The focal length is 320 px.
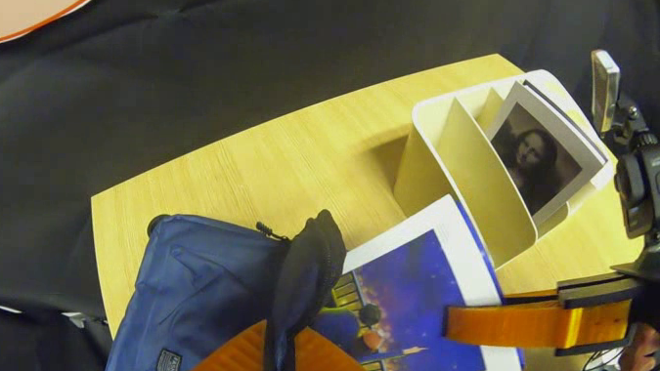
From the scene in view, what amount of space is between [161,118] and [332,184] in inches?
12.36

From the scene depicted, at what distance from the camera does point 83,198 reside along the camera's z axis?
0.485 m

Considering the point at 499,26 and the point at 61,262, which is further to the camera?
the point at 499,26

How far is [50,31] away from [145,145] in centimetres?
29.8

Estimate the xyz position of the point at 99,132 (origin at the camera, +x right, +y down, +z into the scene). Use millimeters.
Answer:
(-356, -103, 387)

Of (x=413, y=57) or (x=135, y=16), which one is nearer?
(x=135, y=16)

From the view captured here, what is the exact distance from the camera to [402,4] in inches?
17.08

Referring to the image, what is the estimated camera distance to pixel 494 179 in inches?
15.25

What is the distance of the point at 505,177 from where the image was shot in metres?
0.366

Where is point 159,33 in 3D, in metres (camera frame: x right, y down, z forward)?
(-0.198, -0.221, 0.303)

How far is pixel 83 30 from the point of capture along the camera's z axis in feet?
0.780

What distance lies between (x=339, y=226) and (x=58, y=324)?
26.07 inches

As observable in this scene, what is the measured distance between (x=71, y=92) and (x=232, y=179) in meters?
0.323

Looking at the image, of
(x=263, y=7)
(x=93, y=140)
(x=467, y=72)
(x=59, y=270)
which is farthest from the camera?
(x=467, y=72)

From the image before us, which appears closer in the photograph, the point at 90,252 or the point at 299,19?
the point at 299,19

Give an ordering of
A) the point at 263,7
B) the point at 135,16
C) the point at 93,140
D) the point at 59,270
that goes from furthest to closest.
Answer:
the point at 59,270 > the point at 93,140 > the point at 263,7 > the point at 135,16

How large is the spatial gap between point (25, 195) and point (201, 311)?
411 mm

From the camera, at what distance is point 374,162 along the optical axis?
0.566 meters

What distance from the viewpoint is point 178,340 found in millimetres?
304

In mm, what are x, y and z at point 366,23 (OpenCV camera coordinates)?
(73, -299, 451)

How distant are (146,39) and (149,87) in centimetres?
9.3

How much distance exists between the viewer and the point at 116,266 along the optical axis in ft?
1.396

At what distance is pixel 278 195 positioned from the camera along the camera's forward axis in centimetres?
52.1
